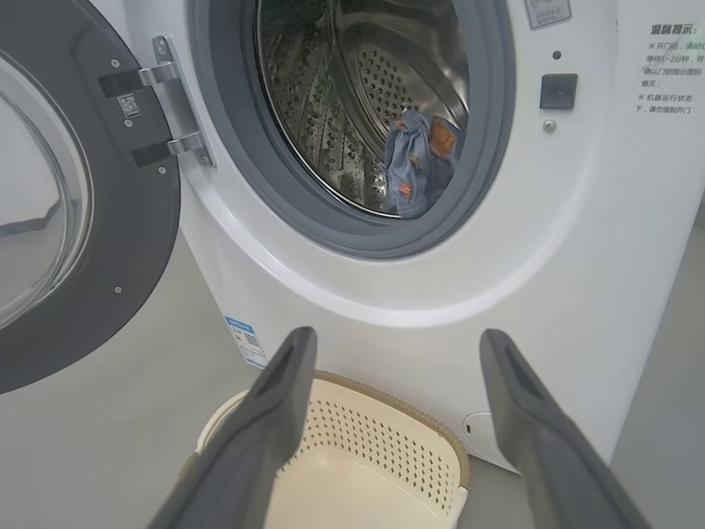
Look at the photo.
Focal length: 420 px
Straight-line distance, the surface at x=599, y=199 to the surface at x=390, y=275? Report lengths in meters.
Roughly 0.223m.

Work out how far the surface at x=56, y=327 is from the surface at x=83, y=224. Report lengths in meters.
Roughly 0.123m.

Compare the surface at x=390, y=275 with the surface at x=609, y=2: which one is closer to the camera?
The surface at x=609, y=2.

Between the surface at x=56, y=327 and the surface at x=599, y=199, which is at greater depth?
The surface at x=56, y=327.

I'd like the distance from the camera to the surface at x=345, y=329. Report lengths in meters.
Roughly 0.503m.

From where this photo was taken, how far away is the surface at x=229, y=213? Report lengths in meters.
Roughly 0.525m.

